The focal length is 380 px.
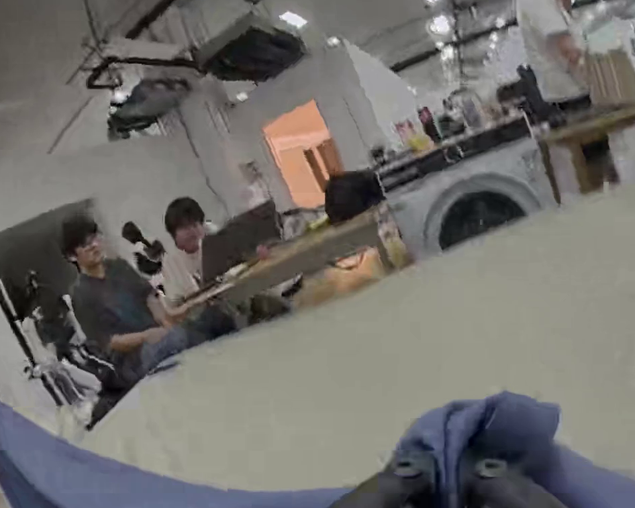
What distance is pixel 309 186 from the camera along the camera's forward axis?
6.872m

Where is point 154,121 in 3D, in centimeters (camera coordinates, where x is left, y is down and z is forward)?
(301.8, -229.5, 633.7)

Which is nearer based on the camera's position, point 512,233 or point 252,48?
point 512,233

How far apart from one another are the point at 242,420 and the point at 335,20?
8426 mm

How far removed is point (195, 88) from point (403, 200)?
240.70 inches

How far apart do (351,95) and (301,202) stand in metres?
2.073

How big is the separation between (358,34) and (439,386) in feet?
27.567

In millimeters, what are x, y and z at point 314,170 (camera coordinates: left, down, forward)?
(93, -1469, 6786)

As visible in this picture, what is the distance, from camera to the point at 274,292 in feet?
6.615

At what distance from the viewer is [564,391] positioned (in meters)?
0.333

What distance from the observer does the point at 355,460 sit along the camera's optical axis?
1.403 feet

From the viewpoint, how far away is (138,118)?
19.281ft

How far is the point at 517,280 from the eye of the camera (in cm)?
64.1

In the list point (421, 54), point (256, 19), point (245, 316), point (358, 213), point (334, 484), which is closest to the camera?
point (334, 484)

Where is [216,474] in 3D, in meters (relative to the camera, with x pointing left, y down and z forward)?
(0.187, 0.344, 0.554)

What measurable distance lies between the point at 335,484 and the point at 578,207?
0.900m

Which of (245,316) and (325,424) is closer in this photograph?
(325,424)

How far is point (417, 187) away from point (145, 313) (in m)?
1.327

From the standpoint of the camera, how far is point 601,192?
0.857 m

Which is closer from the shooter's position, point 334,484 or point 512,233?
point 334,484

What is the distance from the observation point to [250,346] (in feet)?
3.764

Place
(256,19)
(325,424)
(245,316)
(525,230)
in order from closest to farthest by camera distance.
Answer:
1. (325,424)
2. (525,230)
3. (245,316)
4. (256,19)

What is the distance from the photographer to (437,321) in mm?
664
